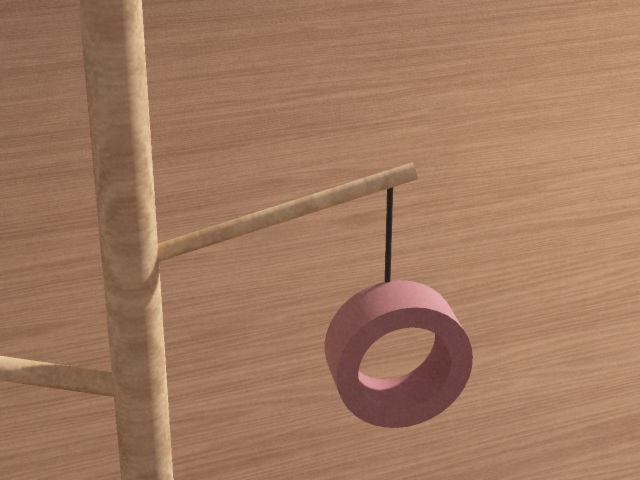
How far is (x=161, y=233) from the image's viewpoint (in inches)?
40.48

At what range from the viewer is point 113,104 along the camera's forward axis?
0.362 m

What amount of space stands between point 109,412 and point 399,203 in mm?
381

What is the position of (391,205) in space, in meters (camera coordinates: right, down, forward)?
(0.023, -0.011, 0.402)

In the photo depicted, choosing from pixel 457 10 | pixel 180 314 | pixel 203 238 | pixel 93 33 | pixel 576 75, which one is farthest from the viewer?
pixel 457 10

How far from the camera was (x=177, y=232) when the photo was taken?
3.378 ft

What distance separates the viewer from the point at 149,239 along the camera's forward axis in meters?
0.386

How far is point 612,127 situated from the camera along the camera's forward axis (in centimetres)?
124.4

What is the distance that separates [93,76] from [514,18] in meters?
1.290

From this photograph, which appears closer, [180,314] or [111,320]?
[111,320]

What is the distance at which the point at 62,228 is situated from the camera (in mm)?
1037

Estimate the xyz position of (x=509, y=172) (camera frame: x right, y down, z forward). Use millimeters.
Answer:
(176, -63, 1142)

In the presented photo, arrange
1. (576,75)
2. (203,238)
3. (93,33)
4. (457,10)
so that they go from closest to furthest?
(93,33) < (203,238) < (576,75) < (457,10)

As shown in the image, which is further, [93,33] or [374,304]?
[374,304]

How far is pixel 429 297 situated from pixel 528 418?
40.2 centimetres

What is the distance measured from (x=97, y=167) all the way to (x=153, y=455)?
0.349ft

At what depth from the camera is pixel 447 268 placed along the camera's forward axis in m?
0.972

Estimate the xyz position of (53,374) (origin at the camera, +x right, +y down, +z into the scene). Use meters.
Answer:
(-0.088, 0.044, 0.405)

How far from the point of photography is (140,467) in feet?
1.380

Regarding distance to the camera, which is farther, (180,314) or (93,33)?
(180,314)

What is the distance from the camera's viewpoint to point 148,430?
1.360 feet

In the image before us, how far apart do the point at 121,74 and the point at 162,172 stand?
78.9 cm

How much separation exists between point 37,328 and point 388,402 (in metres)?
0.522
